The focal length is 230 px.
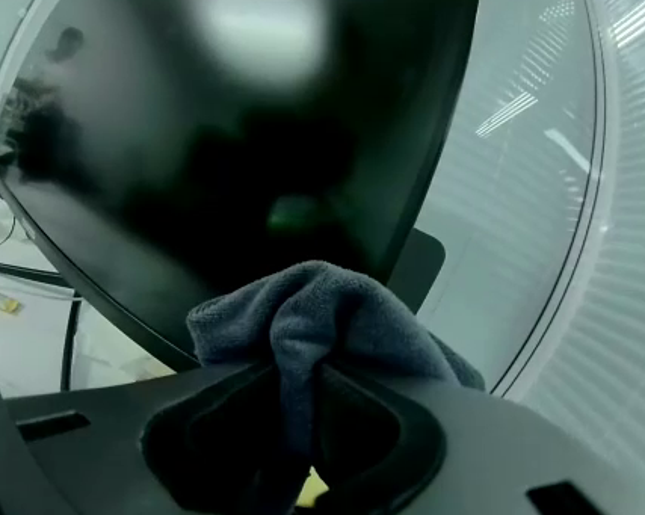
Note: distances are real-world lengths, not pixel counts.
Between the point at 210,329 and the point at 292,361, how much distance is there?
0.132 ft

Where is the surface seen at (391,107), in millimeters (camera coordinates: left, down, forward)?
(-35, -72, 96)

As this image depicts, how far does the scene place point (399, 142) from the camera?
99mm

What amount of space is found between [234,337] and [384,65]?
15.2 centimetres

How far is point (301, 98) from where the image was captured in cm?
9.9

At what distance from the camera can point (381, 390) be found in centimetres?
7.3

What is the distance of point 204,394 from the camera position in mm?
61

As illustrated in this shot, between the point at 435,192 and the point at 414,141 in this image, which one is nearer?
the point at 414,141

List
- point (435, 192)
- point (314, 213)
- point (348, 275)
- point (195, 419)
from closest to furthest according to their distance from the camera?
point (195, 419) → point (348, 275) → point (314, 213) → point (435, 192)

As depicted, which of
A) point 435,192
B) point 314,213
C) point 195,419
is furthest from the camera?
point 435,192

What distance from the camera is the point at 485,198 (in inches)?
10.68

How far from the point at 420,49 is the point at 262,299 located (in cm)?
15.0

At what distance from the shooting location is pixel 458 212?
279mm

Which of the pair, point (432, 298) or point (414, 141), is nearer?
point (414, 141)

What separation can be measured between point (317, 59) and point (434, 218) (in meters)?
0.246

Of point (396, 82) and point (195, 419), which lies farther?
point (396, 82)

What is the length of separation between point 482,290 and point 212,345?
33.8 cm

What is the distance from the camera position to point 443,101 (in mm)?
94

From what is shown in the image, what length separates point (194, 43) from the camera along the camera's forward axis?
95 millimetres

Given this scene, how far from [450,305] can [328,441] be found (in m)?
0.272

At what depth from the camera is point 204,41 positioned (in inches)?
3.73

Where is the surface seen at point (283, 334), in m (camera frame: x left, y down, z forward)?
(0.016, 0.032, 0.090)

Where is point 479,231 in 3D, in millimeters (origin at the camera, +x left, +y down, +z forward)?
(-213, -32, 280)
